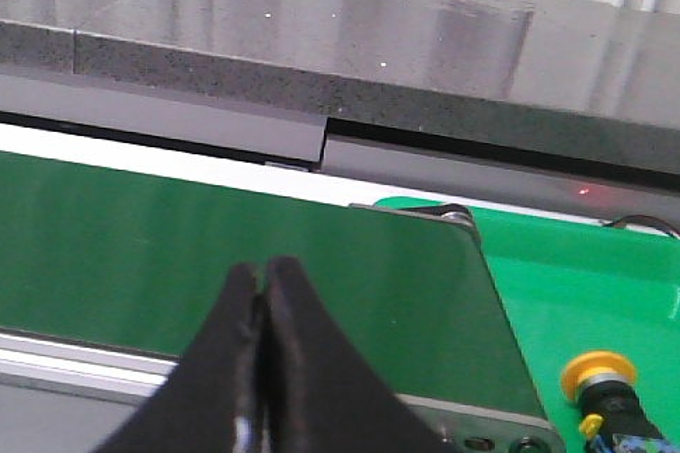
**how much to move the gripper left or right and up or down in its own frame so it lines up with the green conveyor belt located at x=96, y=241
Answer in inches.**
The sideways and vertical offset from the gripper's axis to the green conveyor belt located at x=96, y=241 is 3.4 in left and 4.1 in down.

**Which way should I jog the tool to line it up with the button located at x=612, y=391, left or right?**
For alignment with the button located at x=612, y=391, the direction of travel is right.

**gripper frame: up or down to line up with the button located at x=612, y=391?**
To aim directly at the button located at x=612, y=391, the end effector must shift, in its own frame, down.

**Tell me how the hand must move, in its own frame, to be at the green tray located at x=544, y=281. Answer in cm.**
The hand-frame displacement from the fingertips to the green tray located at x=544, y=281 is 19.6 cm right, 20.4 cm down and 32.5 cm forward.

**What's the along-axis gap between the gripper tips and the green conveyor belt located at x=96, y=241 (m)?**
Only counting the approach direction, the green conveyor belt located at x=96, y=241 is forward of the fingertip plane by 0.204 m.

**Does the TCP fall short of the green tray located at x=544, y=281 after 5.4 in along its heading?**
yes

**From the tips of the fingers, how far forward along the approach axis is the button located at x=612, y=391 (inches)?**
The button located at x=612, y=391 lies ahead of the gripper tips, along the gripper axis, by 7.2 in.

